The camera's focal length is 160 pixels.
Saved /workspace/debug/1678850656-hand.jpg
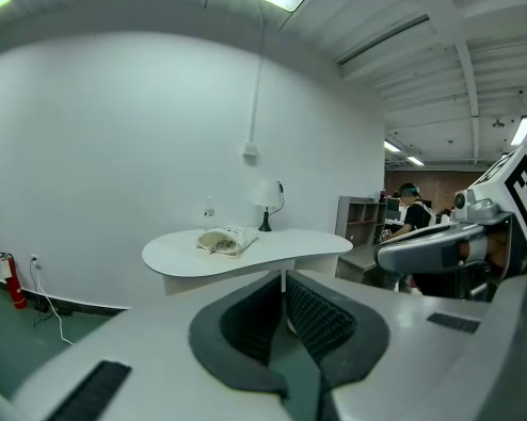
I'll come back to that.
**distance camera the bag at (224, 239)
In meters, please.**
0.79 metres.

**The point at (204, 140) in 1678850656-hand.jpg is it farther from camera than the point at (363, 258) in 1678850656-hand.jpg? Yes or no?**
No.

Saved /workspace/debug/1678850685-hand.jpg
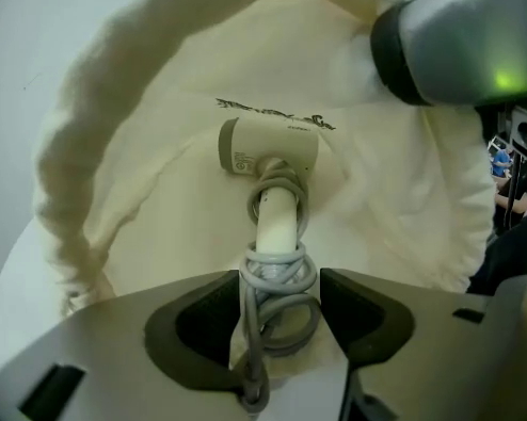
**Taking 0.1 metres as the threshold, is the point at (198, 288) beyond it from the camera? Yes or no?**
No.

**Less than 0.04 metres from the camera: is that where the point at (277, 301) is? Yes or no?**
No.

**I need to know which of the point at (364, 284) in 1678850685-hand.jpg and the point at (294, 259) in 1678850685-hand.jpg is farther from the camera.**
The point at (294, 259) in 1678850685-hand.jpg.

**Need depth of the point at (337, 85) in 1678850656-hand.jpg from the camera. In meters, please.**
1.34 metres.

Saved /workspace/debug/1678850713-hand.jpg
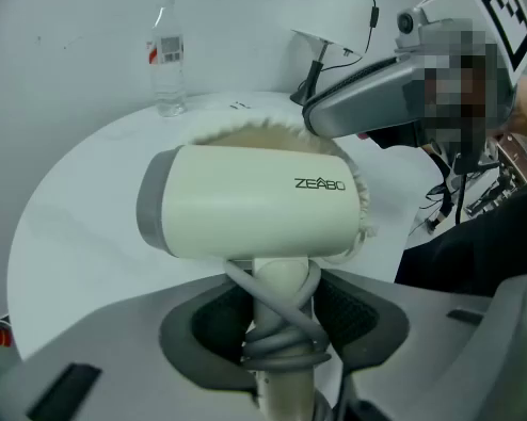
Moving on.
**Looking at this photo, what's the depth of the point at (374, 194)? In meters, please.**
0.24 metres.

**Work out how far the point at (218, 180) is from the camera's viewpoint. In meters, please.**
0.09 metres.

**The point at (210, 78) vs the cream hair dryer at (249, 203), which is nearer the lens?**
The cream hair dryer at (249, 203).

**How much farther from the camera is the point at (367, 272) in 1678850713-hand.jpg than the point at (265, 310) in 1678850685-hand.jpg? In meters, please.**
0.08 metres.

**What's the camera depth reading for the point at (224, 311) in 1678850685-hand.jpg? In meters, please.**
0.08 metres.

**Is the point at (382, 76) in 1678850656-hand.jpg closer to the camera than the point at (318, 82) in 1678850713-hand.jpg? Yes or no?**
No.

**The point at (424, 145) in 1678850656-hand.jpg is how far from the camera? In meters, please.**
2.92 metres.

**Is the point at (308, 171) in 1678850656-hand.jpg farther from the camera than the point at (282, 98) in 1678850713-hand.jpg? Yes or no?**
Yes.

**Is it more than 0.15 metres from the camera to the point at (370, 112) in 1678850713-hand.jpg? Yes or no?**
No.

